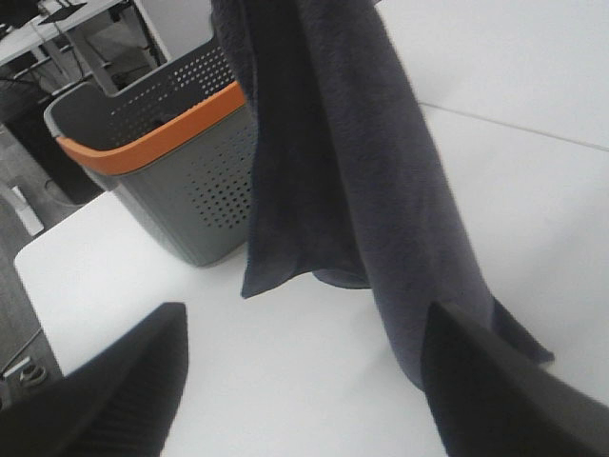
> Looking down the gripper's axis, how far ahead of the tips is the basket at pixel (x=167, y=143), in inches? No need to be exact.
15
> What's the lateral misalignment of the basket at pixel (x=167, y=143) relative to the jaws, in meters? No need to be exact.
left 0.13
